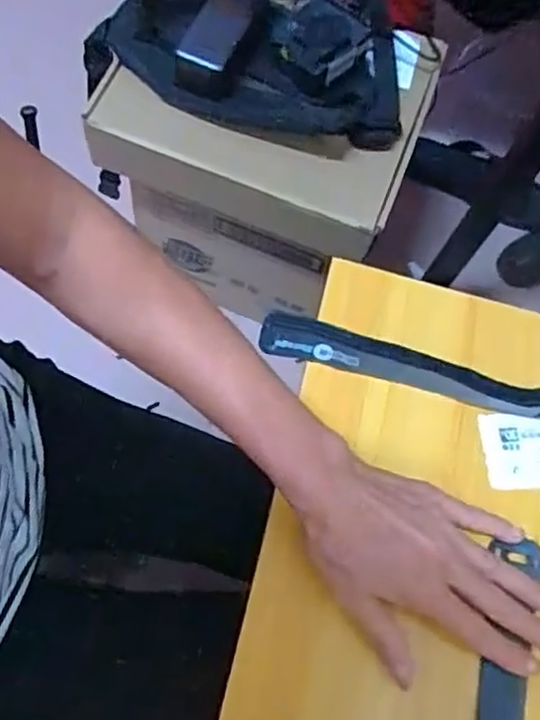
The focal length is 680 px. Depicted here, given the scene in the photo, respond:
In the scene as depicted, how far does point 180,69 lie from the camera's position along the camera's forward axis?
27.12 inches

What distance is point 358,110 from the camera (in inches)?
28.12

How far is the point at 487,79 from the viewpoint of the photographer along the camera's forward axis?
1.030 meters

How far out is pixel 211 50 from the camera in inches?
26.97

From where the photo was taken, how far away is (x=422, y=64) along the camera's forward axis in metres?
0.750

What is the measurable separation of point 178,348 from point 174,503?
0.235 meters

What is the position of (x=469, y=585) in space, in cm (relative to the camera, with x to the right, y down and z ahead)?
(11.4, 12.8, 40.5)

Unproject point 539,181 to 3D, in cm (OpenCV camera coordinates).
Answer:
(46.0, -31.1, 117.9)

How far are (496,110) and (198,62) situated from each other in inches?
23.33

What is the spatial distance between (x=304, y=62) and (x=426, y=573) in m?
0.537

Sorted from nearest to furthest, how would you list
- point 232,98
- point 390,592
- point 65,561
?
point 390,592
point 65,561
point 232,98

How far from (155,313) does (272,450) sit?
0.098 m

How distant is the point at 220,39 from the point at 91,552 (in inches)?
20.18

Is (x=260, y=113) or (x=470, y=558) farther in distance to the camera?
(x=260, y=113)

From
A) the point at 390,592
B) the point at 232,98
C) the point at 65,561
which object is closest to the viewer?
the point at 390,592

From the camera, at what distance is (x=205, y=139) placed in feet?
2.269

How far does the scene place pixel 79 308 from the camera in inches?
14.31

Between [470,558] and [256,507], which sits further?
[256,507]

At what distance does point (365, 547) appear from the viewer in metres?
0.380

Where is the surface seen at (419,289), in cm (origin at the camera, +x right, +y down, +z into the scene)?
(10.8, -5.3, 50.0)

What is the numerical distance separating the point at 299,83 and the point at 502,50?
1.426 feet

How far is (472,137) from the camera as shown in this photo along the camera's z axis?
1.145 m

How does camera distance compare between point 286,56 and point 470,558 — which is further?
point 286,56
